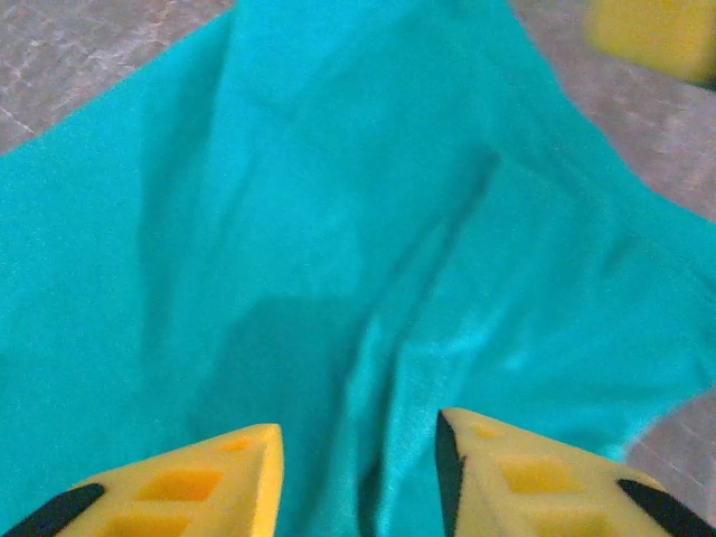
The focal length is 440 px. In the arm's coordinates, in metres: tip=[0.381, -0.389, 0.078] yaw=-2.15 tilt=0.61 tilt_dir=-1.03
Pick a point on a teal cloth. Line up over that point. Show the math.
Teal cloth: pixel (344, 220)
Where the gripper would land: (313, 390)
Offset right in the picture ~ 0.011 m
Offset up in the picture ~ 0.056 m
Picture right, in the arm's axes = (cos(yaw), sin(yaw)) = (cos(-2.15), sin(-2.15)) = (-0.547, -0.837)
Picture up, in the arm's axes = (-sin(yaw), cos(yaw)) = (0.837, -0.547)
Move = offset right * picture right + offset up * picture up = 0.011 * (-0.547, -0.837) + 0.056 * (0.837, -0.547) = (0.041, -0.040) m
Goal = tip + move = (0.381, -0.389) + (0.041, -0.040) = (0.422, -0.429) m
Length of the move = sqrt(0.041**2 + (-0.040)**2) = 0.057 m
Lined up before the move (within 0.02 m)? 0.057 >= 0.02, so no
